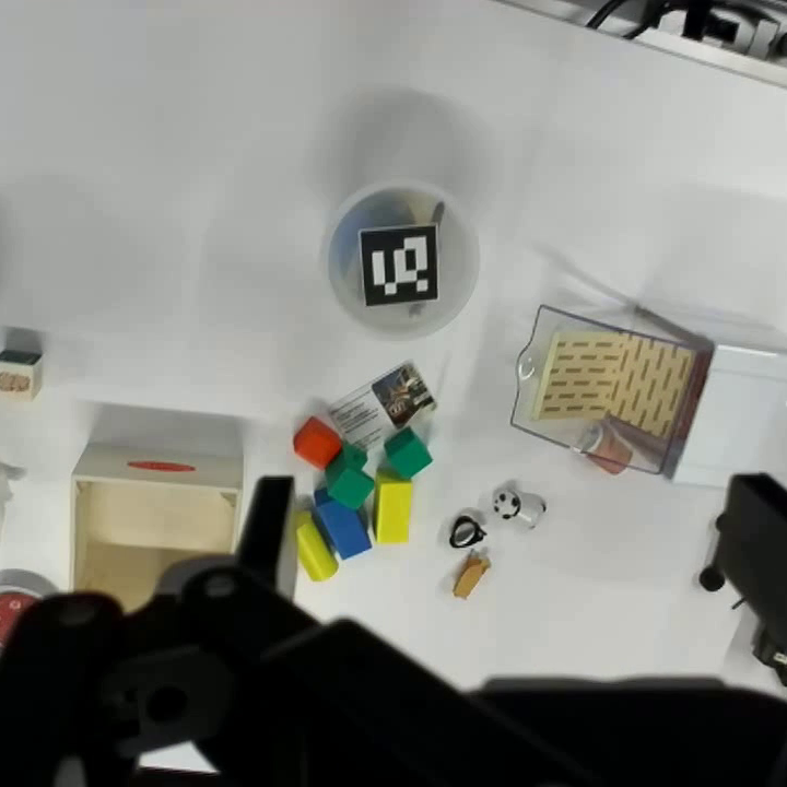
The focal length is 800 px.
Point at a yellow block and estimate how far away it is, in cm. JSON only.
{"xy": [392, 488], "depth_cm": 69.2}
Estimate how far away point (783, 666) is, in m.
0.835
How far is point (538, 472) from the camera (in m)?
0.741
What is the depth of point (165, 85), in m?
0.584
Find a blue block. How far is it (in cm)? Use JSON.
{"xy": [339, 520], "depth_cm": 69.6}
